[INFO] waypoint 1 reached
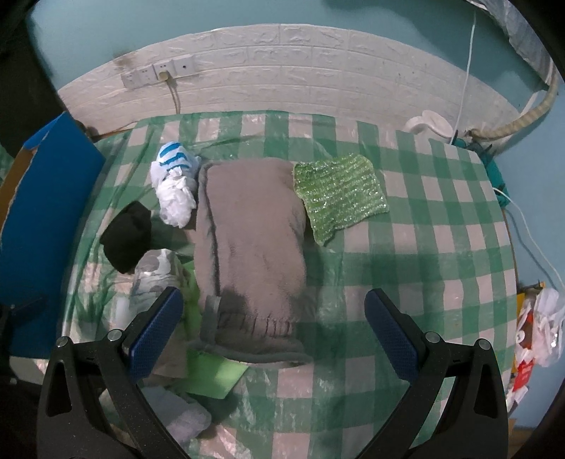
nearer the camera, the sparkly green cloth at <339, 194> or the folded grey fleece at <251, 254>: the folded grey fleece
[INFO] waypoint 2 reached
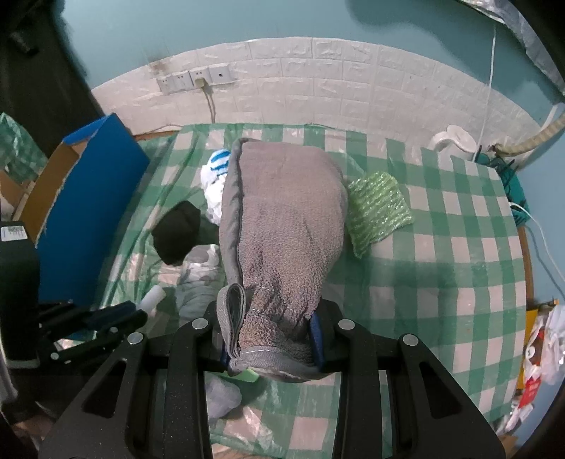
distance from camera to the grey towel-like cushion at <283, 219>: 13.1 cm
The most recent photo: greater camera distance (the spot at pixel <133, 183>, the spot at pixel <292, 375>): the spot at pixel <133, 183>
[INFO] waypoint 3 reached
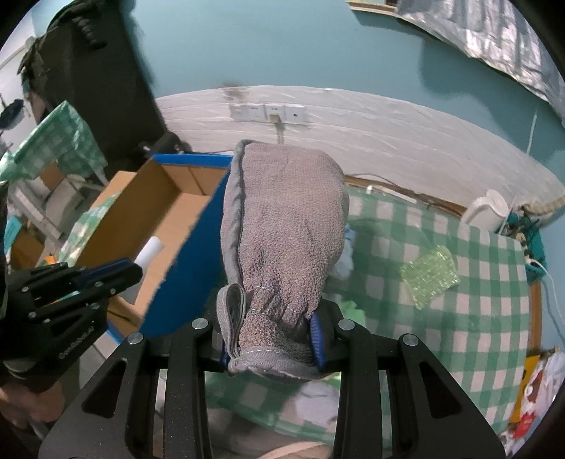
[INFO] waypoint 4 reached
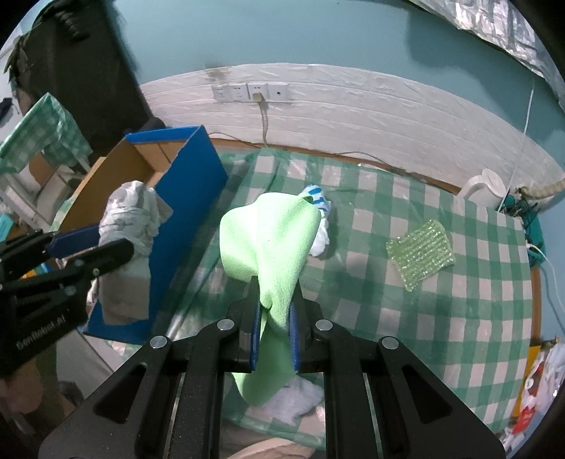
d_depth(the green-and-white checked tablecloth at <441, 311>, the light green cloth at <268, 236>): 10.7 cm
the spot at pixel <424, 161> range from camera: 67.0 cm
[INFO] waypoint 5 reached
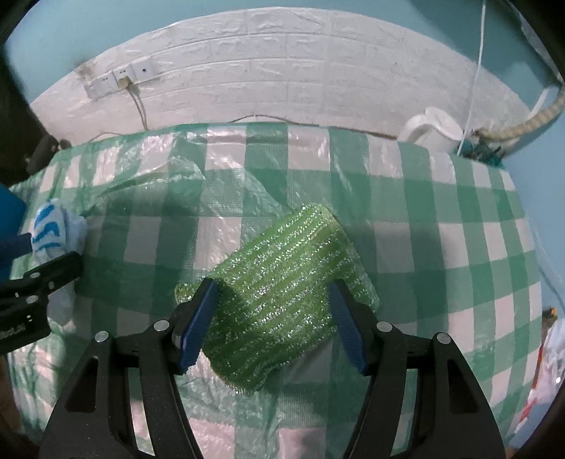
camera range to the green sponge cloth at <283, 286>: 11.3 cm
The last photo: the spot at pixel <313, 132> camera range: 14.5 cm
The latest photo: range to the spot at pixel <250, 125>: 14.8 cm
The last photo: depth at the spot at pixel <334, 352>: 11.1 cm
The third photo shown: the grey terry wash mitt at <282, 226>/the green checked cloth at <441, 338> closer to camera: the grey terry wash mitt
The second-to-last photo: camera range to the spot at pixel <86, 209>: 29.9 cm
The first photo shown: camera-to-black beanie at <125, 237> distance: 15.9 cm
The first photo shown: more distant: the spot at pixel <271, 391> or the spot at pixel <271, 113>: the spot at pixel <271, 113>
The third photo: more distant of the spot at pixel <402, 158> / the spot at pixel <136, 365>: the spot at pixel <402, 158>
